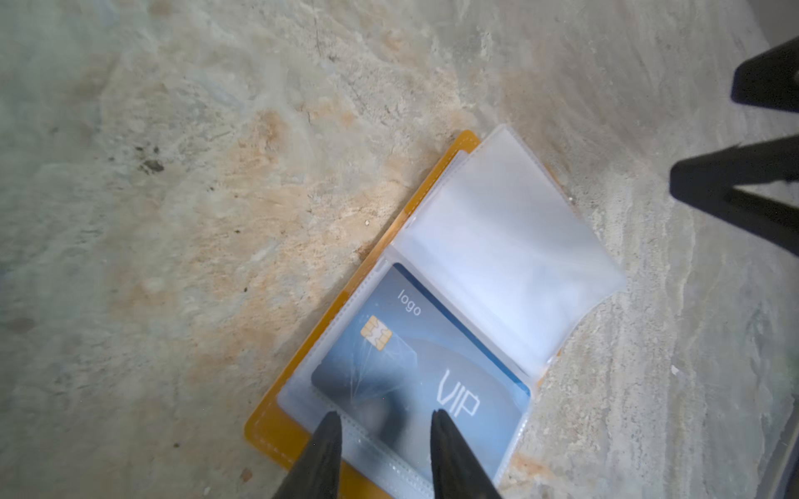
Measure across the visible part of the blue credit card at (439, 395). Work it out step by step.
Actual size: about 8.7 cm
Edges: (351, 320), (505, 452)
Size in the image = sqrt((505 - 351)^2 + (452 - 320)^2) = 203 px
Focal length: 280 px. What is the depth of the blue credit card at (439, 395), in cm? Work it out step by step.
Distance from the camera = focal length * actual size / size in the image = 280 * 8.7 / 203 = 12.0 cm
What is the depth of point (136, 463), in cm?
8.9
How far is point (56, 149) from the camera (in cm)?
9.4
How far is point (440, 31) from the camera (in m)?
0.158
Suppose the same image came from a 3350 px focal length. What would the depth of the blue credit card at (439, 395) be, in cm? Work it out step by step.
Distance from the camera = focal length * actual size / size in the image = 3350 * 8.7 / 203 = 143.6 cm
